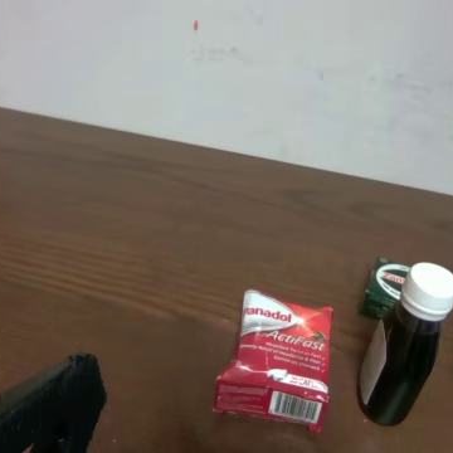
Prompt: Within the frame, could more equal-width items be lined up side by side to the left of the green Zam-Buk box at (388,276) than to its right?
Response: yes

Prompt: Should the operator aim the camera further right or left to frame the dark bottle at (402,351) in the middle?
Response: right

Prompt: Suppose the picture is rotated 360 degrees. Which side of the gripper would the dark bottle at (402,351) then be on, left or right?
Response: right

